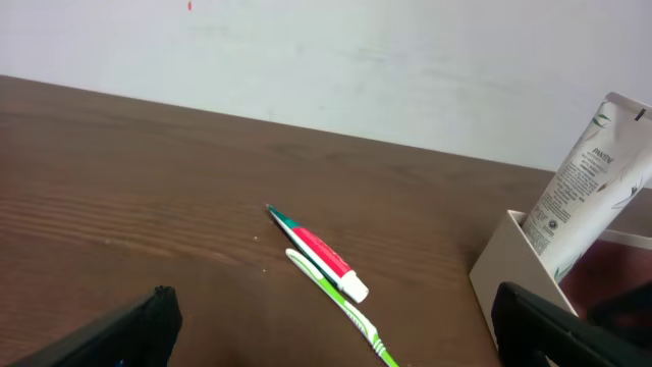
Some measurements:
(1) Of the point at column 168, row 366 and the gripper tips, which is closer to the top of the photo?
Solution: The gripper tips
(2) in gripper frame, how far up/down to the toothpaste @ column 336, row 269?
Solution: Down by 13.6 cm
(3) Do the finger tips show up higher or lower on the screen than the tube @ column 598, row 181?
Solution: Lower
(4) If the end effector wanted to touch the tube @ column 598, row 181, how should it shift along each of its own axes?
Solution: Right by 20.6 cm / down by 3.6 cm / forward by 15.5 cm
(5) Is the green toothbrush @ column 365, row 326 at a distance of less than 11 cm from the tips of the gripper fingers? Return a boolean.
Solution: False
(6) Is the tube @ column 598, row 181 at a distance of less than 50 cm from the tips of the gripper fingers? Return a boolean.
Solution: True
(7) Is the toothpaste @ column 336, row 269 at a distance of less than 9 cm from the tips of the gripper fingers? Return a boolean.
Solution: False
